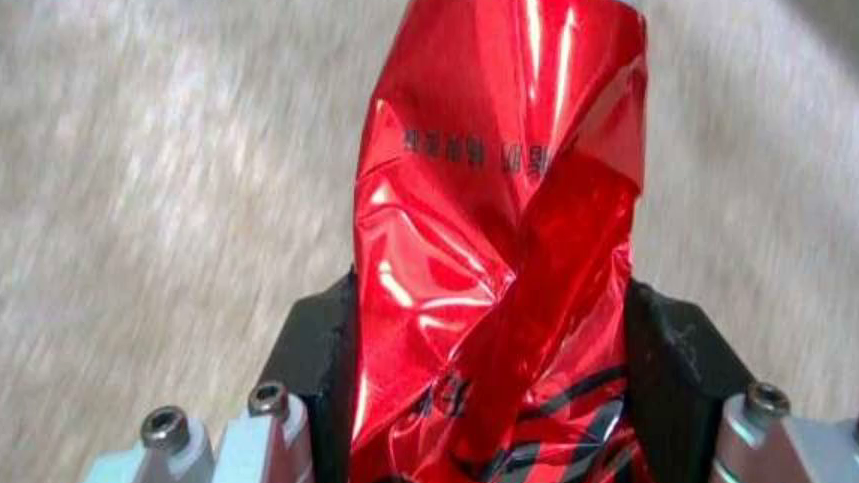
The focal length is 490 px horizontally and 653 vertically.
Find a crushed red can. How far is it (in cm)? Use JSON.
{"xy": [499, 318], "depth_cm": 10.7}
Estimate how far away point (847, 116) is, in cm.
30.7
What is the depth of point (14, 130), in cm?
19.6
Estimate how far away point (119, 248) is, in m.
0.192
